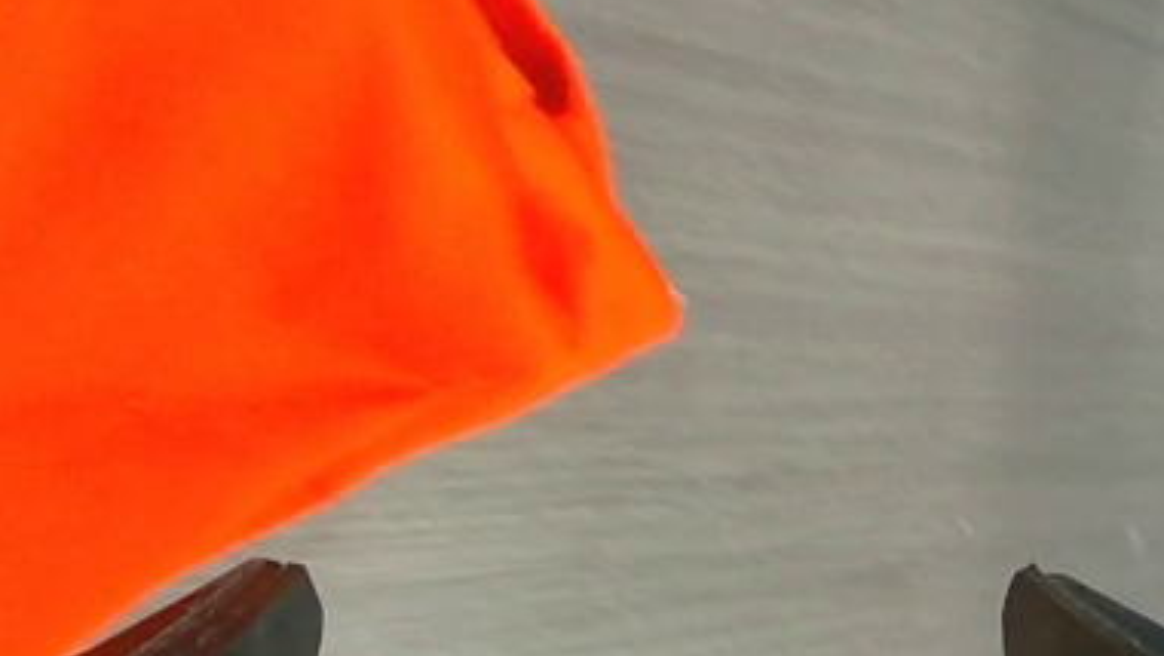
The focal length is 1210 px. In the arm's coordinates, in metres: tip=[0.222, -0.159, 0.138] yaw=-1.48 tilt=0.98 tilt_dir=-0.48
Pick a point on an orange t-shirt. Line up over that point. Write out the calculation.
Orange t-shirt: at (154, 164)
Going straight down, the gripper lands at: (302, 494)
Error right in the picture ≈ -0.031 m
Error up in the picture ≈ 0.058 m
Picture right, in the arm's axes = (cos(yaw), sin(yaw)) = (cos(-1.48), sin(-1.48)) = (0.091, -0.996)
Picture up, in the arm's axes = (-sin(yaw), cos(yaw)) = (0.996, 0.091)
Move = error right × picture right + error up × picture up = -0.031 × (0.091, -0.996) + 0.058 × (0.996, 0.091) = (0.055, 0.036) m
Target = tip + move = (0.222, -0.159) + (0.055, 0.036) = (0.277, -0.123) m
Length of the move = √(0.055² + 0.036²) = 0.066 m
Lined up before moving (within 0.02 m)? 0.066 ≥ 0.02, so no
